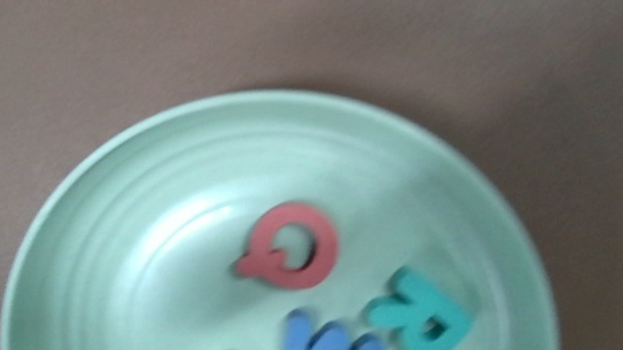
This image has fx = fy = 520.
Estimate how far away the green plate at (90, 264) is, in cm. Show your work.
Real span ≈ 19.2 cm
Edges: (3, 305), (552, 305)
Apparent span = 552 − 3 = 549 px
Distance = focal length × real span ÷ apparent span = 520 × 19.2 ÷ 549 = 18.2 cm
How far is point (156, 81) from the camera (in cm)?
19.6
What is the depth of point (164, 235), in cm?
20.2
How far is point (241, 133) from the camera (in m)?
0.187
